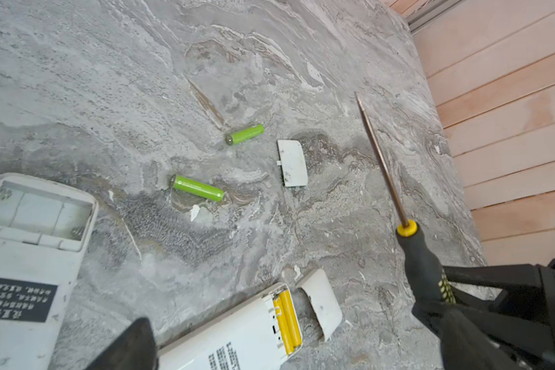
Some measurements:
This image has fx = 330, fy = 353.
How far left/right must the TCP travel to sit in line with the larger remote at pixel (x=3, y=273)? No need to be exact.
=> About 15 centimeters left.
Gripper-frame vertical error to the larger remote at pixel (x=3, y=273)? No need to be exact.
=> It's 4 centimeters down.
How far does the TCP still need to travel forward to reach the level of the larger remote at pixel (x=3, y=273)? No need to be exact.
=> Close to 6 centimeters.
